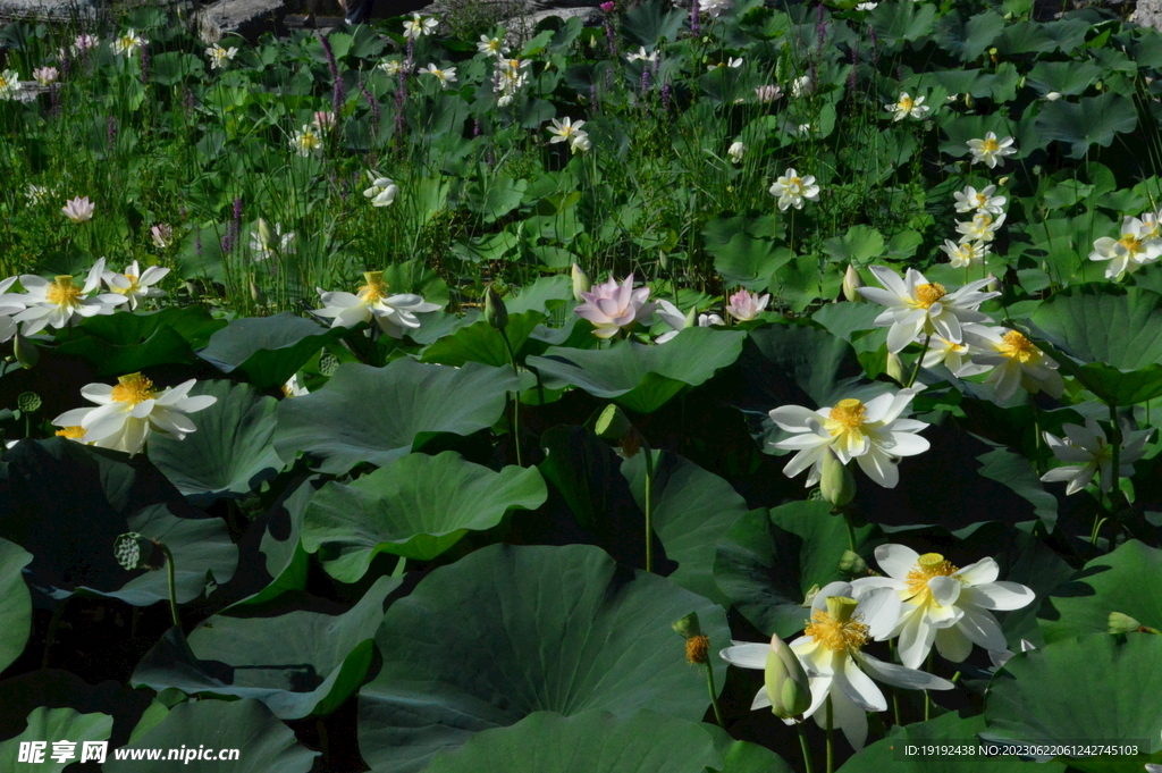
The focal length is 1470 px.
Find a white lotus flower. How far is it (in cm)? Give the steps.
Position in the image: (841, 660)
Edges: (723, 660), (951, 682)
Span in pixels = √((951 - 723)² + (682 - 660)²) = 229 px
Real span ≈ 23.5 cm
Depth = focal length · real span / span in pixels = 1470 · 23.5 / 229 = 150.9 cm
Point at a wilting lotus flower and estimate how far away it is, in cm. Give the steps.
Position in the image: (942, 603)
Edges: (852, 582), (1026, 606)
Span in pixels = √((1026 - 852)² + (606 - 582)²) = 176 px
Real span ≈ 18.9 cm
Depth = focal length · real span / span in pixels = 1470 · 18.9 / 176 = 157.9 cm
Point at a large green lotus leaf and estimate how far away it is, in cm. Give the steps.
Position in the image: (272, 658)
Edges: (133, 677), (370, 644)
Span in pixels = √((370 - 133)² + (677 - 644)²) = 239 px
Real span ≈ 28.1 cm
Depth = focal length · real span / span in pixels = 1470 · 28.1 / 239 = 172.8 cm
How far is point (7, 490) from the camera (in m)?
1.87
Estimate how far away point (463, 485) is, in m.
1.93
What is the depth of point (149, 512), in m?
1.91
